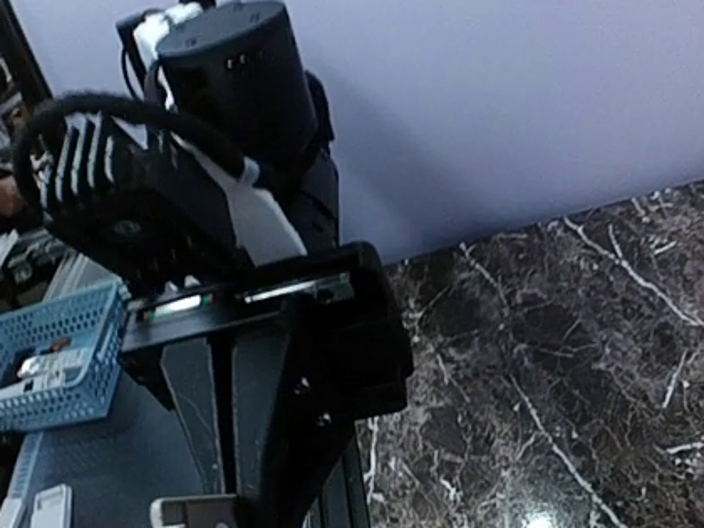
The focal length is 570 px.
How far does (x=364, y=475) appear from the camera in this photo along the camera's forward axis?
55.8 cm

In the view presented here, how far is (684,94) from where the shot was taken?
769 millimetres

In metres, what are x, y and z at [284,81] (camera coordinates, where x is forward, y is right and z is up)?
(0.219, -0.027, 0.072)

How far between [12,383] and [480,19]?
89.8cm

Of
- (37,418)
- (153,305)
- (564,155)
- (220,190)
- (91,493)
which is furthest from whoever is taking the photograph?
(564,155)

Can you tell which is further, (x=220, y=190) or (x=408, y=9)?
(x=408, y=9)

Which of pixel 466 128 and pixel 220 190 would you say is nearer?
pixel 220 190

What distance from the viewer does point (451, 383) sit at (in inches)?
24.55

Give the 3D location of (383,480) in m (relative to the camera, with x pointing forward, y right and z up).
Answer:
(0.546, 0.030, -0.216)

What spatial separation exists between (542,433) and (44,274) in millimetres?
1128

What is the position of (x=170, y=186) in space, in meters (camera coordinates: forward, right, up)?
(0.131, -0.043, 0.019)

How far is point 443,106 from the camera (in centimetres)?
74.8

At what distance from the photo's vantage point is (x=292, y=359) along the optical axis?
173 mm

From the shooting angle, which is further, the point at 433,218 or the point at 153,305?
the point at 433,218

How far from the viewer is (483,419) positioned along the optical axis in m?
0.572

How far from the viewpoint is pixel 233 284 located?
19.6 centimetres

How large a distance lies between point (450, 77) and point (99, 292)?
1.978 feet

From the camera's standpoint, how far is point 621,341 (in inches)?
23.62

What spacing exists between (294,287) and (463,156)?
646 mm

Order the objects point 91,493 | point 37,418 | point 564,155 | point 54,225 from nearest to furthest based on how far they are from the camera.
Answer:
point 54,225, point 91,493, point 37,418, point 564,155

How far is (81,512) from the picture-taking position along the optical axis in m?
0.598

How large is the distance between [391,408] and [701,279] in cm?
60.5

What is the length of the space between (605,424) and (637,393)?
5.4cm
